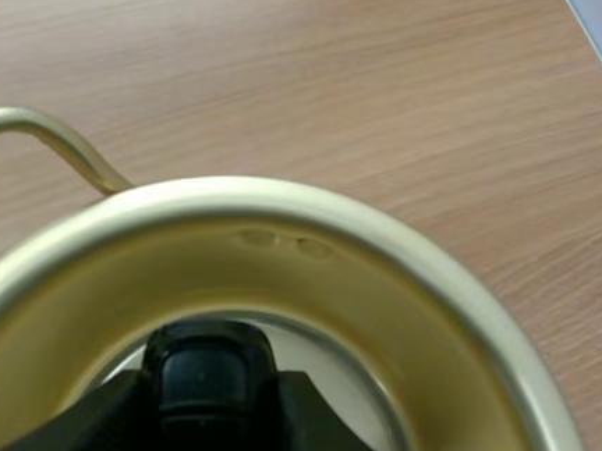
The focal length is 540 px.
Operator: What's the camera depth reading for the surface at (14, 177) in mm?
Robot: ~205mm
Operator: Give the depth of the surface at (372, 18) relative to the camera. Measure in mm.
Robot: ~244mm
Operator: Tell me the distance from the viewpoint to the surface at (512, 107). Measure in mm.
Robot: ~234mm
